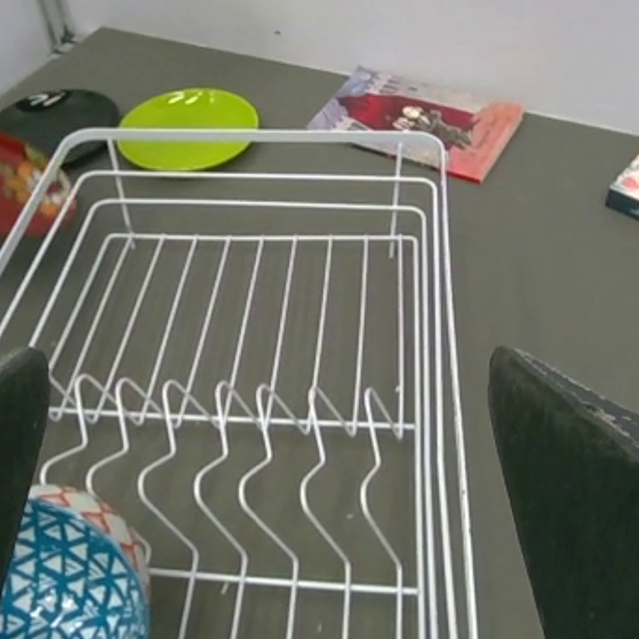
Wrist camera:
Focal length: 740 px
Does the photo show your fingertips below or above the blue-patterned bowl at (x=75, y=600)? In the photo, the fingertips are above the blue-patterned bowl at (x=75, y=600).
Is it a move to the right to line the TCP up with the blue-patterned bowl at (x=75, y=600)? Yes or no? No
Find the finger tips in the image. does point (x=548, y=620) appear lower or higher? In the image, point (x=548, y=620) appears lower than the finger tips.
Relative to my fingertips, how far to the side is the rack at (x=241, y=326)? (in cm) From here, 3.1 cm left.
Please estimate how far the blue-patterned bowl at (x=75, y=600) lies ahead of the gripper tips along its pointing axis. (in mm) 22 mm from the fingertips.
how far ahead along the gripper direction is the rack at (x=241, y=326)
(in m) 0.261 m forward.
